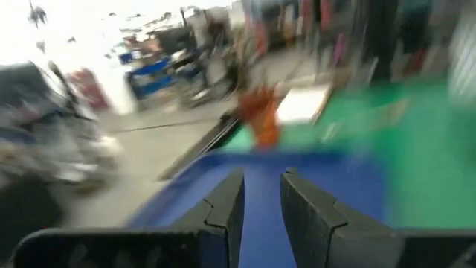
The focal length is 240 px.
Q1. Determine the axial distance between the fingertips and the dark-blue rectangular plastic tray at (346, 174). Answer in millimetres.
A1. 234 millimetres

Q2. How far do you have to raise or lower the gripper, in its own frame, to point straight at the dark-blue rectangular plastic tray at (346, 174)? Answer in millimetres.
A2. down by 127 millimetres

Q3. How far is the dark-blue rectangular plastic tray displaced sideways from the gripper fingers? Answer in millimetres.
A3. right by 153 millimetres

